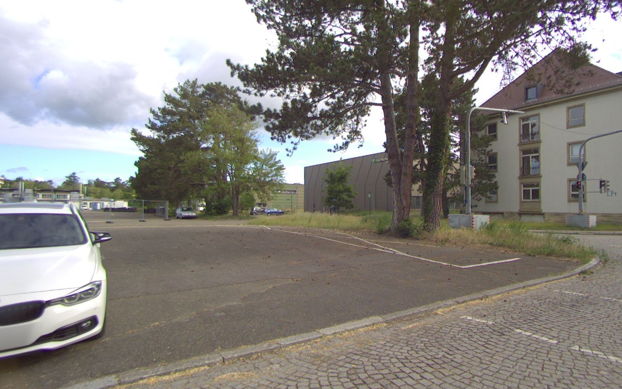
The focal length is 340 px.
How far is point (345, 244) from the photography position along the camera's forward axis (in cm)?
1164

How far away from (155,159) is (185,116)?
7720 millimetres

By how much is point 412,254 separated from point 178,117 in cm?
4335

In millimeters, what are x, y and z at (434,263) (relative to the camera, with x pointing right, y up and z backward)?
(3074, -1661, -8526)

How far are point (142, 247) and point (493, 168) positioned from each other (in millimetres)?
40308

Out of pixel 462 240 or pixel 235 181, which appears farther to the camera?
pixel 235 181

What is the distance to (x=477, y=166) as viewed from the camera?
1402 inches

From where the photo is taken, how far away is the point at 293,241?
11.9 metres

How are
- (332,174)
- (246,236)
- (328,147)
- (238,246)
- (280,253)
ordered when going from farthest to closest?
(332,174), (328,147), (246,236), (238,246), (280,253)

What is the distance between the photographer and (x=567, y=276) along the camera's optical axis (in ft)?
25.4

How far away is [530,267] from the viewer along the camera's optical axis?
820cm

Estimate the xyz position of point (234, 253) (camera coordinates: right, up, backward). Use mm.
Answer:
(-2103, -1562, -9422)

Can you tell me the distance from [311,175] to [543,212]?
1816 inches

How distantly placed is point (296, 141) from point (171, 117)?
3854cm

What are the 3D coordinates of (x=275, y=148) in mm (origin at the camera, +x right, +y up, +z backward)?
(-4389, 5384, -41924)

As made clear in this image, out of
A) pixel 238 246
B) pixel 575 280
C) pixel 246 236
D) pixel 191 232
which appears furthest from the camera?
pixel 191 232

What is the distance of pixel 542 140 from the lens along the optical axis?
35.8m

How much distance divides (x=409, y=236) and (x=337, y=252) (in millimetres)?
5336

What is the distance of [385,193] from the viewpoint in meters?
55.2

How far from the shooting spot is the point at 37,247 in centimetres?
402

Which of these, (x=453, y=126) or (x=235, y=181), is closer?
(x=453, y=126)

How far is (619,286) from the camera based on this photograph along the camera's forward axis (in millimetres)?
6600

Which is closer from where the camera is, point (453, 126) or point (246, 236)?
point (246, 236)
